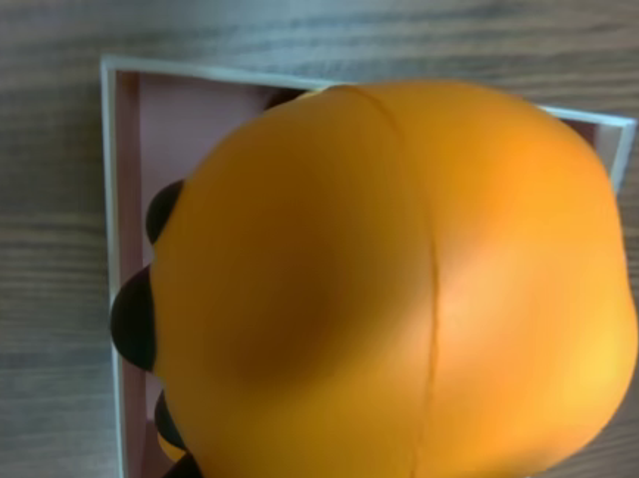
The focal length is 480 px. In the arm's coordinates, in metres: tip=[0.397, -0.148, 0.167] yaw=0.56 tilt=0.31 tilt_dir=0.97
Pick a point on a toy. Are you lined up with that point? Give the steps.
Toy: at (374, 316)
Where the gripper would land: (241, 226)
Offset right in the image ≈ -0.002 m
Offset up in the image ≈ 0.038 m, ignoring height (the point only appears below the landing spot because of the viewpoint)
Image right, in the arm's axes = (cos(yaw), sin(yaw)) = (cos(0.56), sin(0.56)) = (0.847, 0.531)
Image up, in the arm's axes = (-sin(yaw), cos(yaw)) = (-0.531, 0.847)
Move = offset right × image right + offset up × image up = -0.002 × (0.847, 0.531) + 0.038 × (-0.531, 0.847) = (-0.022, 0.031) m
Target = tip + move = (0.397, -0.148) + (-0.022, 0.031) = (0.375, -0.117) m
Distance to move = √((-0.022)² + 0.031²) = 0.038 m
Lined up (within 0.02 m)? 0.038 ≥ 0.02, so no
